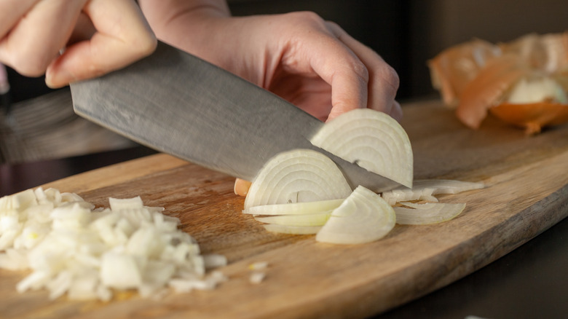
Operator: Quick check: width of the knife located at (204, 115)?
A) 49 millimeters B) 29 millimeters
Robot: A) 49 millimeters
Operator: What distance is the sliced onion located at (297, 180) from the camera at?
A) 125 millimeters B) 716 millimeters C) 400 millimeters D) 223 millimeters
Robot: C) 400 millimeters
